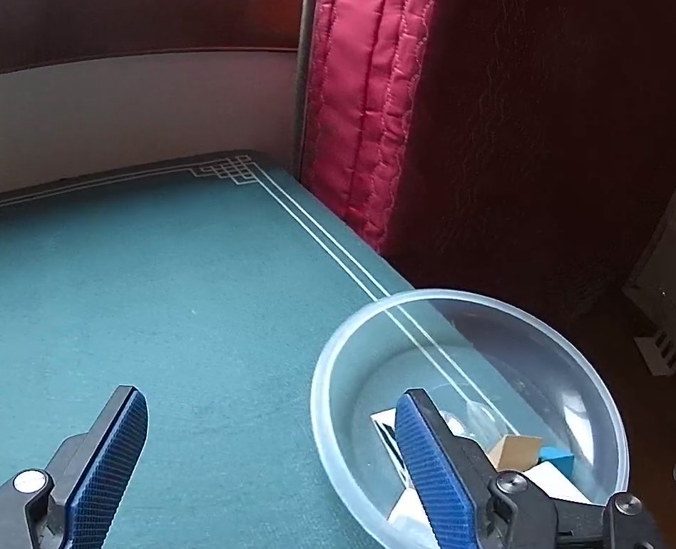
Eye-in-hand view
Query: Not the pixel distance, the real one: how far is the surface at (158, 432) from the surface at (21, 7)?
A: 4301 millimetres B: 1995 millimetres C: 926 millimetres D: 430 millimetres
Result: D: 430 millimetres
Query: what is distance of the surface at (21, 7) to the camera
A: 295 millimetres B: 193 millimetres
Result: A: 295 millimetres
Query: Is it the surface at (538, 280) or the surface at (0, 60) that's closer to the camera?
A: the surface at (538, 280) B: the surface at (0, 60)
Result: B: the surface at (0, 60)
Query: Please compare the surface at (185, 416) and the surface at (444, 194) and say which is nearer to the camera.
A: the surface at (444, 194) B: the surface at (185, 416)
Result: B: the surface at (185, 416)
